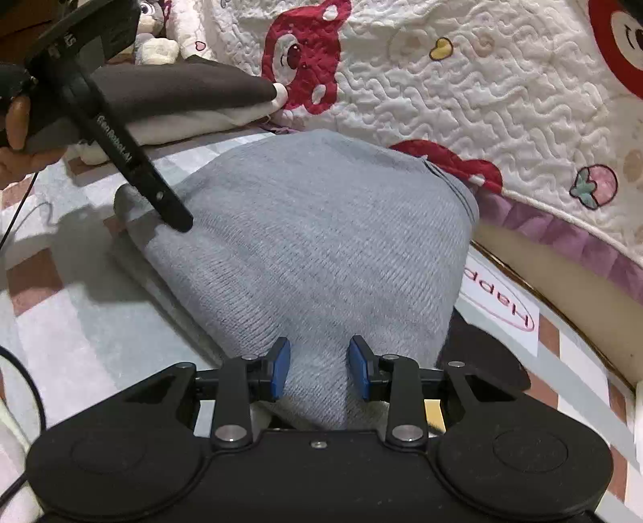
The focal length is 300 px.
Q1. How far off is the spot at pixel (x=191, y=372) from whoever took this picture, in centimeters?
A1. 8.3 cm

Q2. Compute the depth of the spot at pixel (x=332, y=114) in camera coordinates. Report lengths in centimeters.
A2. 41.1 cm

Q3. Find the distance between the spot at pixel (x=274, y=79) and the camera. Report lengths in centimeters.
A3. 43.0 cm

